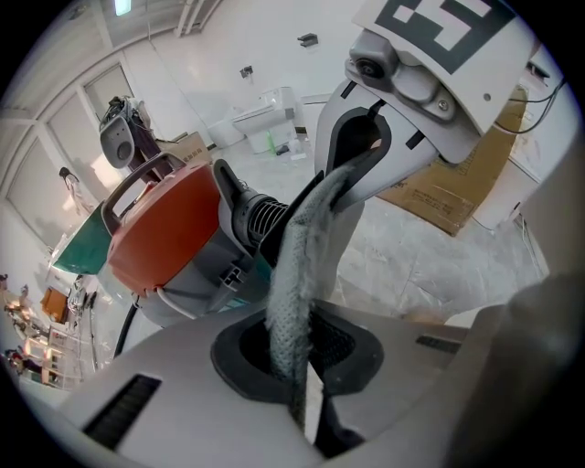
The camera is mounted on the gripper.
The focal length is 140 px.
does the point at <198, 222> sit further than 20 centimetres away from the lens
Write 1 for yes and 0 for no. 0
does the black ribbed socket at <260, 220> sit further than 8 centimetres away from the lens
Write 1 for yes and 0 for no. 1
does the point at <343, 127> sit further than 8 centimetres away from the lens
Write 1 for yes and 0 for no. 1
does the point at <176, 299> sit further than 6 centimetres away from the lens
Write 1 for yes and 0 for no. 1
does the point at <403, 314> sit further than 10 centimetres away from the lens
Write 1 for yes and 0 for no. 1
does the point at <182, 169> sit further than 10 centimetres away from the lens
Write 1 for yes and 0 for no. 1
